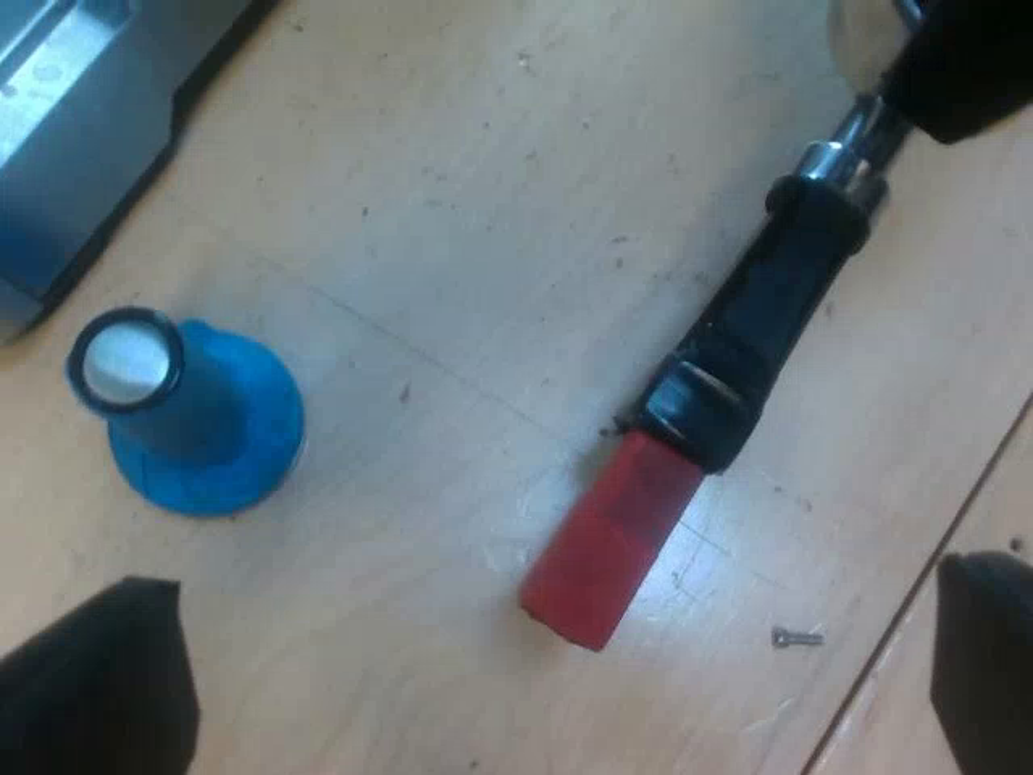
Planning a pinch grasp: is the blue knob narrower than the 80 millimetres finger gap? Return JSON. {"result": true}
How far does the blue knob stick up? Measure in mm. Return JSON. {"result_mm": 68}
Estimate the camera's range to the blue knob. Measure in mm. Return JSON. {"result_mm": 229}
